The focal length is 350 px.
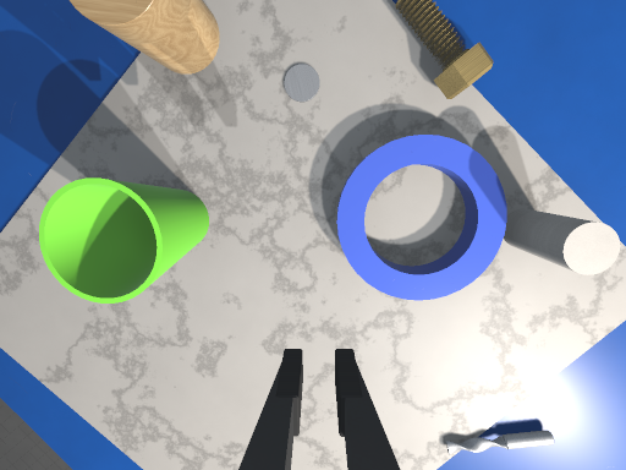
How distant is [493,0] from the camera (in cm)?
23.8

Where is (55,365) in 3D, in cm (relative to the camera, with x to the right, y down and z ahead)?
(-22.1, 11.2, 30.4)

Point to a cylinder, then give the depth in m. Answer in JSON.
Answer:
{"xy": [564, 240], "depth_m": 0.190}

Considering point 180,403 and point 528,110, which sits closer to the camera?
point 528,110

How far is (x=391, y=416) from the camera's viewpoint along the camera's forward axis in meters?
0.292

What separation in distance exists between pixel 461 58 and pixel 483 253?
4.95 inches

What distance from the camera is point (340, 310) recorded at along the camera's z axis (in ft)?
0.917

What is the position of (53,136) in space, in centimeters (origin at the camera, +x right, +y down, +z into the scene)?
(-20.1, -7.6, 27.3)

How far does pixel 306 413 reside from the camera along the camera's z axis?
297 mm

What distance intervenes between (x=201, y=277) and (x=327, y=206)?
11.5 centimetres

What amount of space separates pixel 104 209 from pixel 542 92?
0.302 m

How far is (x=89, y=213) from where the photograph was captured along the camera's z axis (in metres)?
0.209

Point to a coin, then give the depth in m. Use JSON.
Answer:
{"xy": [302, 82], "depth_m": 0.250}

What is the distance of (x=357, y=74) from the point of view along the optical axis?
0.249 m

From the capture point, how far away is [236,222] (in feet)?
0.895

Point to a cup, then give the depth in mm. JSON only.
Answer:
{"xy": [117, 235], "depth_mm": 235}

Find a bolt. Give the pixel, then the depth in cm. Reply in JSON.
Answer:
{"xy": [445, 47], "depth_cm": 22.3}

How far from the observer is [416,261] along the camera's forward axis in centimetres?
26.9

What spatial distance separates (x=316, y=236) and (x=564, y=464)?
28.0 cm

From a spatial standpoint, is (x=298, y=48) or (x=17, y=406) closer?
(x=298, y=48)
